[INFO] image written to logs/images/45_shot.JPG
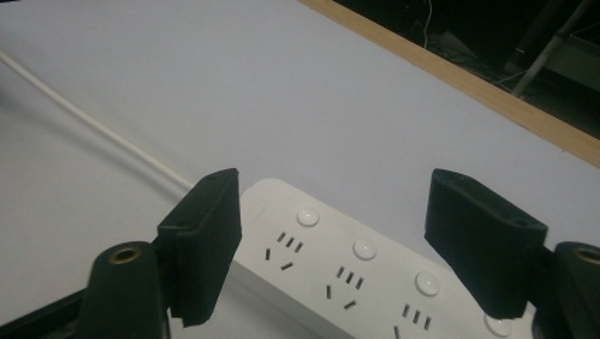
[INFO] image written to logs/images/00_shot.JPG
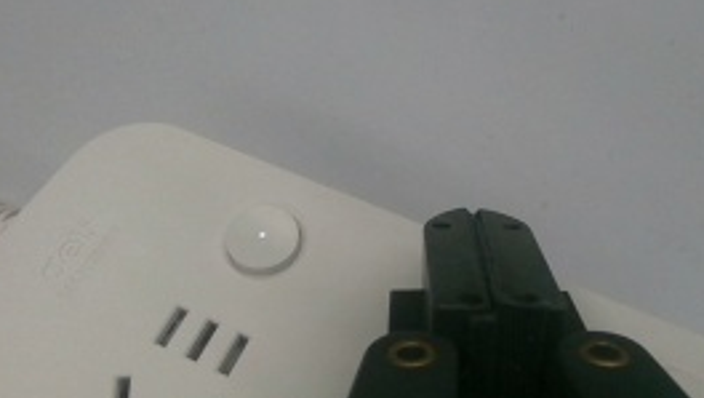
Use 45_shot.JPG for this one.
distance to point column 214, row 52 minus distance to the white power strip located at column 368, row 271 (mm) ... 191
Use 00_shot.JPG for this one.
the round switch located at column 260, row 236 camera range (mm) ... 112
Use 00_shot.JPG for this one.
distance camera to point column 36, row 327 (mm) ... 105
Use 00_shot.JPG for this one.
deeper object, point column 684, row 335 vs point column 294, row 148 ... point column 294, row 148
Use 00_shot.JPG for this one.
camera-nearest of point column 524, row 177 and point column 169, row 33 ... point column 524, row 177
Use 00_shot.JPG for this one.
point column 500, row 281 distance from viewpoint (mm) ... 77
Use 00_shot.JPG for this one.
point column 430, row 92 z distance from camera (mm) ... 173
